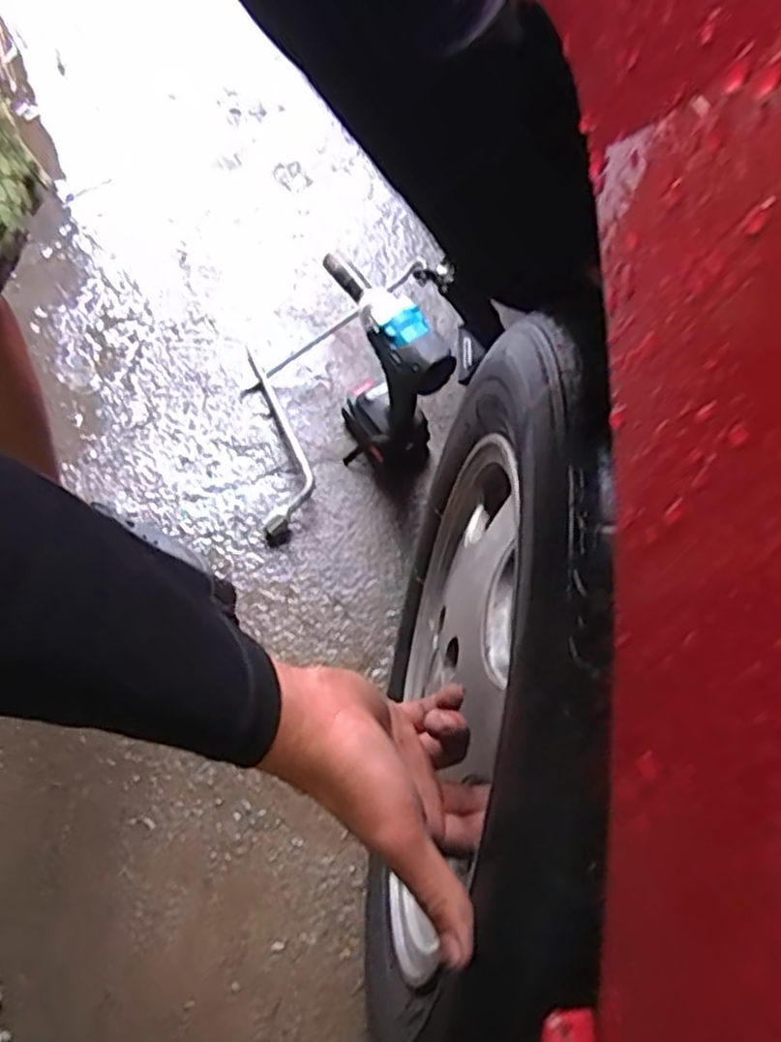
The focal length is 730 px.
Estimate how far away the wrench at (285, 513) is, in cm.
98.7
